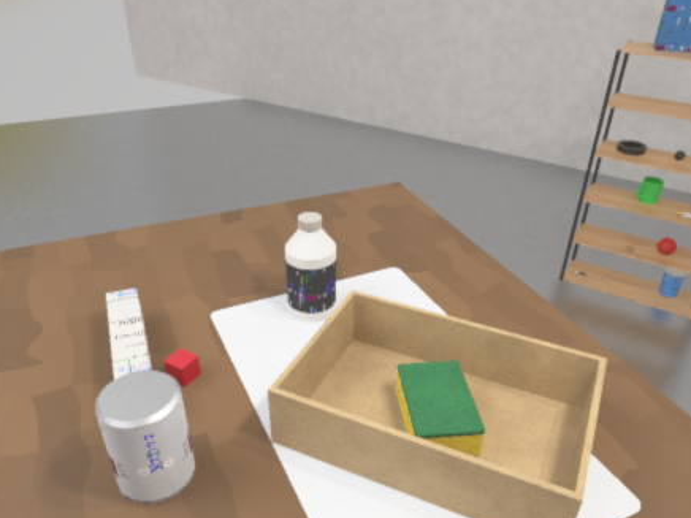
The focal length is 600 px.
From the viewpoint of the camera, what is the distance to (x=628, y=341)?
225.3cm

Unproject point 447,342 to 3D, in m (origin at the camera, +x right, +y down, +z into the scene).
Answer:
(0.122, 0.100, 0.705)

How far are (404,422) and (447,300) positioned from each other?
26.4 cm

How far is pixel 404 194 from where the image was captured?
1170mm

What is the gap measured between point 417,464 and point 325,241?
324 mm

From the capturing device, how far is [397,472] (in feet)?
1.83

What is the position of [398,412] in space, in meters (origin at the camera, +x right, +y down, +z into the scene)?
(0.060, 0.172, 0.657)

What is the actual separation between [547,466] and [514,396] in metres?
0.10

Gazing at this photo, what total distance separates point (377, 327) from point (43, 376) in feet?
1.34

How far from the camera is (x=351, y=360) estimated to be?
73.4cm

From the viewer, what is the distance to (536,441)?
0.62 metres

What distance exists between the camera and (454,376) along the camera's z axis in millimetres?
653

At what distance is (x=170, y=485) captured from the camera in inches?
21.66

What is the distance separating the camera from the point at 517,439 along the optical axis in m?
0.62

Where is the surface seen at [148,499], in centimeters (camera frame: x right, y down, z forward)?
(-18.6, 22.7, 54.9)

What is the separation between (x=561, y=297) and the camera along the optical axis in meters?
2.51

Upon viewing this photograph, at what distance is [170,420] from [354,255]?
1.629 feet

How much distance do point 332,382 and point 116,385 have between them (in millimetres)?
252
